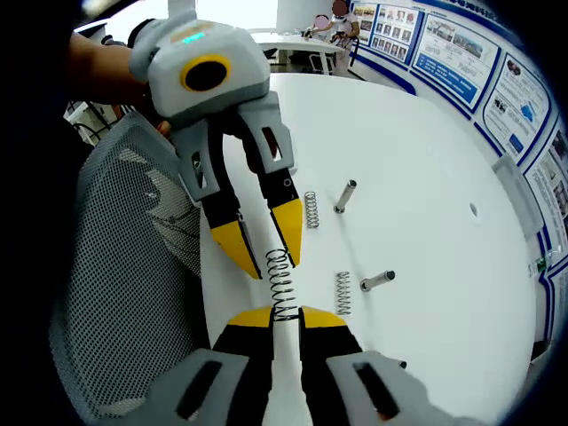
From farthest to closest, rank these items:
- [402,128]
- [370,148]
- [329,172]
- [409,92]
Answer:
1. [409,92]
2. [402,128]
3. [370,148]
4. [329,172]

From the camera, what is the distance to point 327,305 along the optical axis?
7.67 inches

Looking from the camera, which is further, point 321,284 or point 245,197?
point 245,197

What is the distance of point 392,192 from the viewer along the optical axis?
28.7cm

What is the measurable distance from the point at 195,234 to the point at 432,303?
0.371m

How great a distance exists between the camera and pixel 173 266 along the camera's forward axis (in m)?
0.198

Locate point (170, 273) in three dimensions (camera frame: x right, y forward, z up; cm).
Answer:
(-14.2, 19.0, -6.7)

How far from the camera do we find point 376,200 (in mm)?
275

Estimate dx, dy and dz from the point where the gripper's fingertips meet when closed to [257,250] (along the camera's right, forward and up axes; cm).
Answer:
(-4.0, 9.9, 2.3)

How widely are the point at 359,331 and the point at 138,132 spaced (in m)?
0.370

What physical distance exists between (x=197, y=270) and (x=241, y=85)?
0.760 feet

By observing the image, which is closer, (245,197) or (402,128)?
(245,197)

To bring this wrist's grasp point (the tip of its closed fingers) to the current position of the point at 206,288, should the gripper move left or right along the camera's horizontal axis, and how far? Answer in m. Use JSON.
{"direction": "left", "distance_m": 0.099}

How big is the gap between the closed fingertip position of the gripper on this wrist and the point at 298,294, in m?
0.080

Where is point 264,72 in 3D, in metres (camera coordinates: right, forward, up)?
(-0.014, 0.089, 0.090)

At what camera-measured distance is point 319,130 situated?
35.8 cm

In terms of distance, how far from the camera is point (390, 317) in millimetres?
187

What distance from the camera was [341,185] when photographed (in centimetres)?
28.5

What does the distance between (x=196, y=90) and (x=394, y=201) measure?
1.011ft

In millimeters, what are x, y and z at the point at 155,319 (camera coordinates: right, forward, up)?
(-143, 144, -110)

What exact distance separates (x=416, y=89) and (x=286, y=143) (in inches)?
114.63

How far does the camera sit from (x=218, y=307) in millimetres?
186

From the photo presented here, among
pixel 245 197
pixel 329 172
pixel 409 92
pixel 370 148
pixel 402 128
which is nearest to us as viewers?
pixel 245 197

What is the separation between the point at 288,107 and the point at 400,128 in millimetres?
319

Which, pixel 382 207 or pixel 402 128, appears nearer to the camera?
pixel 382 207

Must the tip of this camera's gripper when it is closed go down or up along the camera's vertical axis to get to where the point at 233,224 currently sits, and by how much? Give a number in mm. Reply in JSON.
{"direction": "up", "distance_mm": 58}

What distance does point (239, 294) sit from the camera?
19.6 cm
